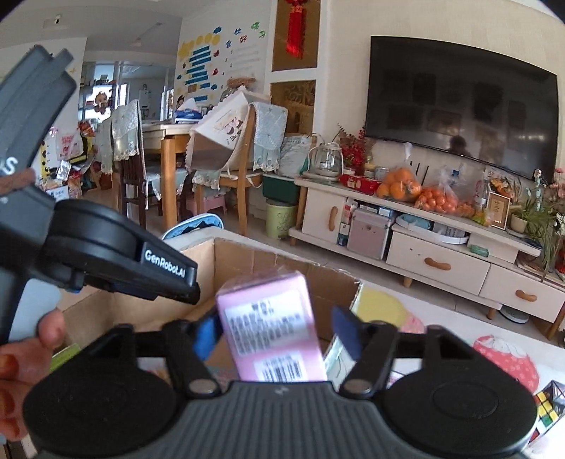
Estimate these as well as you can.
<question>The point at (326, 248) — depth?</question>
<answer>The point at (326, 248) appears at a camera distance of 1.36 m.</answer>
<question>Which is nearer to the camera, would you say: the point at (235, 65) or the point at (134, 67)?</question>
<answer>The nearer to the camera, of the point at (235, 65) and the point at (134, 67), is the point at (235, 65).</answer>
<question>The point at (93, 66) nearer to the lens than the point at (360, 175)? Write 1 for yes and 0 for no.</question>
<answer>0</answer>
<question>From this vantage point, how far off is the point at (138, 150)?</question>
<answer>The camera is separated from the point at (138, 150) by 1.18 m.</answer>
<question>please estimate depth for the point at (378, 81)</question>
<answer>In camera coordinates, the point at (378, 81) has a depth of 1.14 m.</answer>
